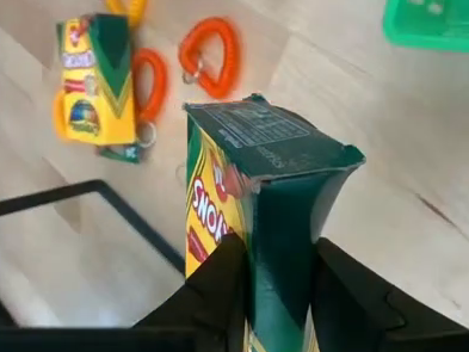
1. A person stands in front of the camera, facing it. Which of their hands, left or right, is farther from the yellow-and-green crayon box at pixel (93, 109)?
Left.
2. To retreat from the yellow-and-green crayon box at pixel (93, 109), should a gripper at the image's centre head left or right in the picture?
Right.
